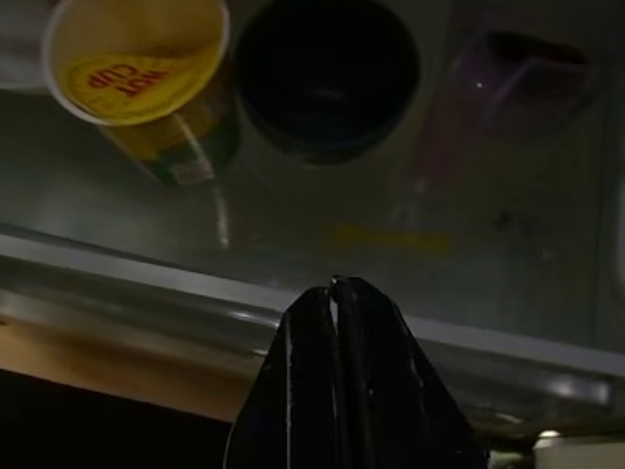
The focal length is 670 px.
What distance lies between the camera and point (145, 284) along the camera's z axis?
14.00 inches

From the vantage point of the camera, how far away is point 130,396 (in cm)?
82.9

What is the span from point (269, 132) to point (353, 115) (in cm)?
4.4

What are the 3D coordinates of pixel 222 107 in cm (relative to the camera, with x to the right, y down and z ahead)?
(-4.6, -6.5, 33.1)

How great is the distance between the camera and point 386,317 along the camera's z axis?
9.3 cm

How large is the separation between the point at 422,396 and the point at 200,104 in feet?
0.823

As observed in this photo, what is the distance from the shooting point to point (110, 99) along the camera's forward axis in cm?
29.5

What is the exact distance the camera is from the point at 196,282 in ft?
1.165

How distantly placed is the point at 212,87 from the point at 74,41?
7.1 cm

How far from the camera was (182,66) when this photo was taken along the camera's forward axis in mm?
305

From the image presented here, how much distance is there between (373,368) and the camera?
8.2 centimetres

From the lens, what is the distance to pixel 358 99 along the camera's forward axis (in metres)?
0.344

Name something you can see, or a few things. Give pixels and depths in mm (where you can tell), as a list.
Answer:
- black cup (325, 72)
- glass shelf (291, 238)
- clear container (515, 72)
- yellow paper cup (146, 72): 304 mm

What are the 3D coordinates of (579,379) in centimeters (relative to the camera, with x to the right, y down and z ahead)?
(13.6, 7.4, 35.1)
